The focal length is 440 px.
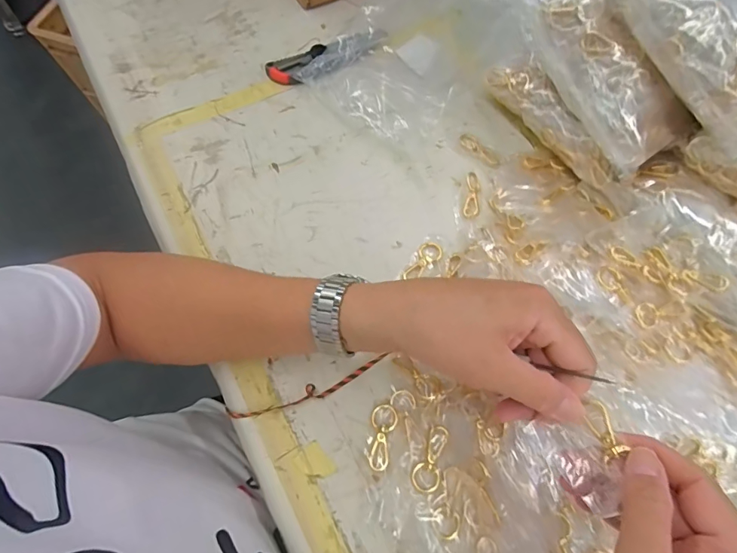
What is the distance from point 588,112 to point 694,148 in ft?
0.31

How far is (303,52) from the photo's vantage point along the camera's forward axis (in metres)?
0.53

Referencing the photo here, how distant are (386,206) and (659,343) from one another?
0.27 meters

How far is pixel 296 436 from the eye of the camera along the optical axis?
0.36 meters

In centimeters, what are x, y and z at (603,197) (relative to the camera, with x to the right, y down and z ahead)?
(23.0, -7.7, 43.5)

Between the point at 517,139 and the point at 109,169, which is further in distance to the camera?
the point at 109,169

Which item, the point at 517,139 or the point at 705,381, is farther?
the point at 517,139

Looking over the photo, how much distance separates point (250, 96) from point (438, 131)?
21.9 cm

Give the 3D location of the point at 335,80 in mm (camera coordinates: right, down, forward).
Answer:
(-38, -226, 513)

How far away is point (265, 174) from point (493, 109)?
0.27 metres

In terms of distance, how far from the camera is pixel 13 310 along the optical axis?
25.8 cm

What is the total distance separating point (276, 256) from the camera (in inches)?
16.77

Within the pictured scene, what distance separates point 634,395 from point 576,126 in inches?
10.06

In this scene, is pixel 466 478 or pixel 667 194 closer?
pixel 466 478

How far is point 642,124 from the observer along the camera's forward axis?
378 millimetres

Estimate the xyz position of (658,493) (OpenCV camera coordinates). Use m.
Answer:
(0.156, 0.117, 0.239)

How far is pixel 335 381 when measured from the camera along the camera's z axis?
0.38 metres

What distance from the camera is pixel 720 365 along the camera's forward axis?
0.36 metres

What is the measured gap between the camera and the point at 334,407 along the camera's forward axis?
1.217 ft

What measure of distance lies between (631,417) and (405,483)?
0.17 meters

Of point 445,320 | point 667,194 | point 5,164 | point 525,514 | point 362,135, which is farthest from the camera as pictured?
point 5,164

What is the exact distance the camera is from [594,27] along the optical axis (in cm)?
38.1

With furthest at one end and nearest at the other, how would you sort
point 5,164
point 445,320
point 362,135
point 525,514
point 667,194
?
point 5,164 > point 362,135 > point 667,194 > point 525,514 > point 445,320
